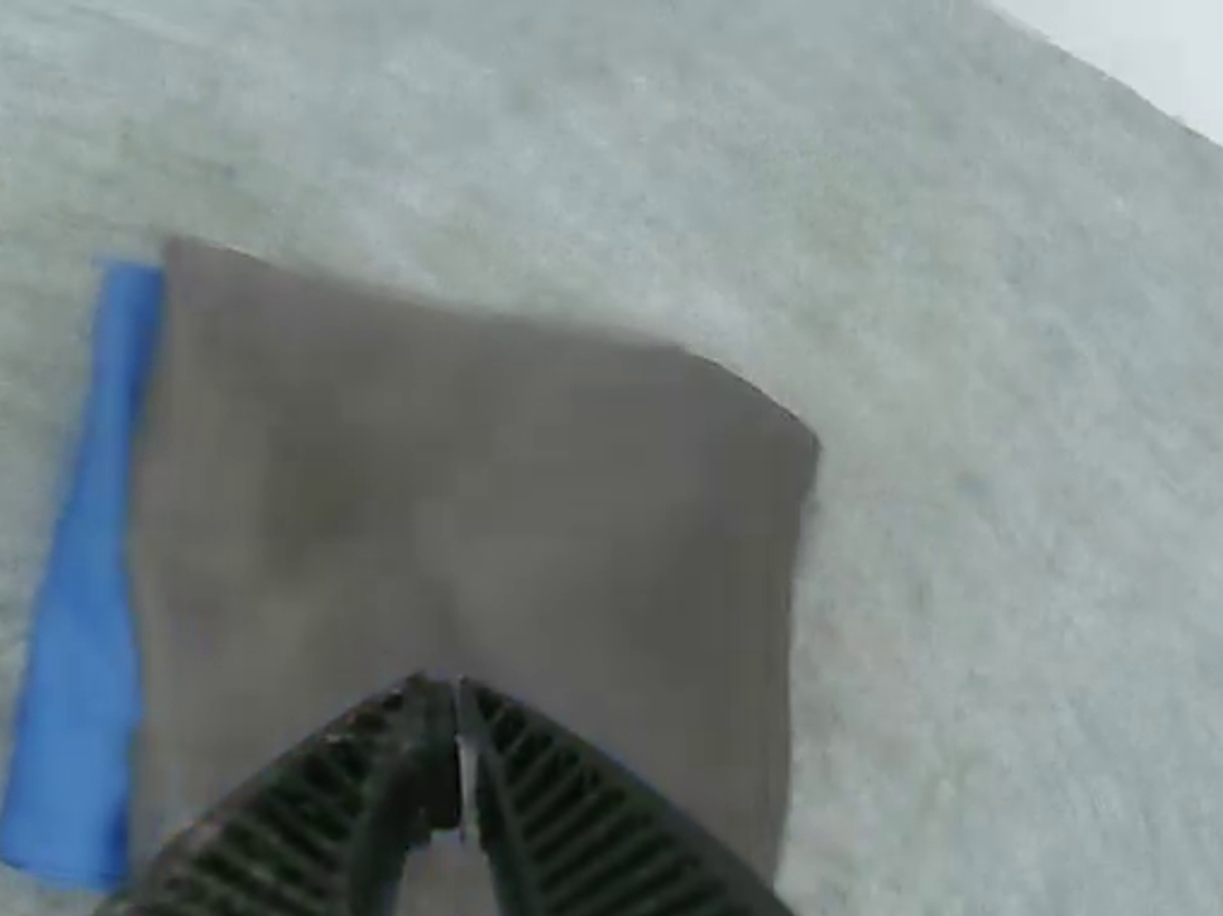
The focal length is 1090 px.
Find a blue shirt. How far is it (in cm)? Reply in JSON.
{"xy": [99, 575], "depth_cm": 24.1}
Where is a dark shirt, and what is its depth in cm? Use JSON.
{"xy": [484, 503], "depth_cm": 29.1}
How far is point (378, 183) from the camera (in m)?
0.294
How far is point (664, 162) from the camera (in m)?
0.328
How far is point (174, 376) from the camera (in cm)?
24.9
